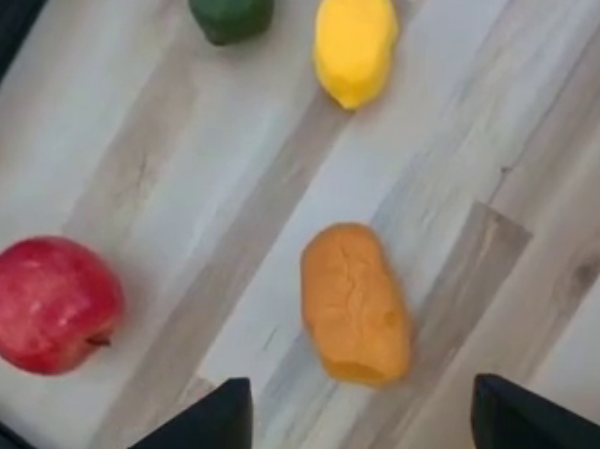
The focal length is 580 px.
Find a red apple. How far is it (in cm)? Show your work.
Location: (47, 293)
Edges: (0, 353), (96, 257)
Size in pixels = sqrt((96 - 0)**2 + (353 - 257)**2) = 136 px
Actual size ~ 7.6 cm
Depth = focal length * actual size / size in pixels = 580 * 7.6 / 136 = 32.4 cm
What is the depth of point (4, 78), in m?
0.402
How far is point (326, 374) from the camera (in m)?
0.364
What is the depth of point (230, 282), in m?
0.375
